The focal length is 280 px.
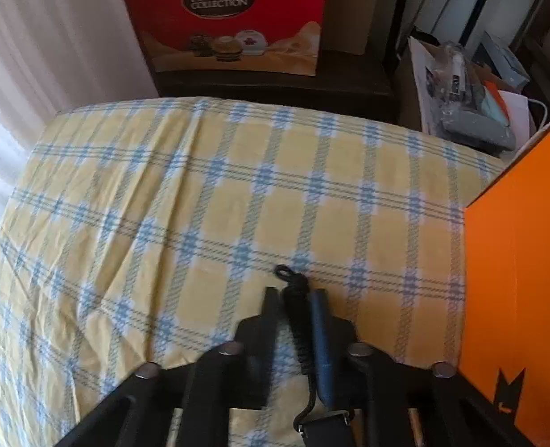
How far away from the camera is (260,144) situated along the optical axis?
0.159 metres

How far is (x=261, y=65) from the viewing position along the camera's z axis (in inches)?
17.18

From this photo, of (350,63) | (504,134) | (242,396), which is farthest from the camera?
(350,63)

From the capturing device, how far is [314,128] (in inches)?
6.39

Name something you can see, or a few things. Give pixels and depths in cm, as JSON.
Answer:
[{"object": "flat black fob", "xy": [331, 440], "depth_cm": 9.2}]

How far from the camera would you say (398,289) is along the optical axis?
127 mm

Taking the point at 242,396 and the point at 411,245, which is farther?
the point at 411,245

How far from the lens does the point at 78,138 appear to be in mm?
174

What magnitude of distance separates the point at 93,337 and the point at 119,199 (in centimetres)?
8.3

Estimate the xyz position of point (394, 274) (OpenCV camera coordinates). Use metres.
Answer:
(0.061, 0.026, 0.130)

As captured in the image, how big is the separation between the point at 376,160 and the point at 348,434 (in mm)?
149

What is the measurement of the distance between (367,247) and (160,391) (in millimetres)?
115

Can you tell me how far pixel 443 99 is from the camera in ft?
1.216

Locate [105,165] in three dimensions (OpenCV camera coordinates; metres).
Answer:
(-0.117, -0.039, 0.160)

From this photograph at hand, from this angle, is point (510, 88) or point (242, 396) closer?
point (242, 396)

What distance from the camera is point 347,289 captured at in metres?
0.128

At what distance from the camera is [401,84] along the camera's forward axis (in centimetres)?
43.6

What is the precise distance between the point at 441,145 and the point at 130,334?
0.224 metres
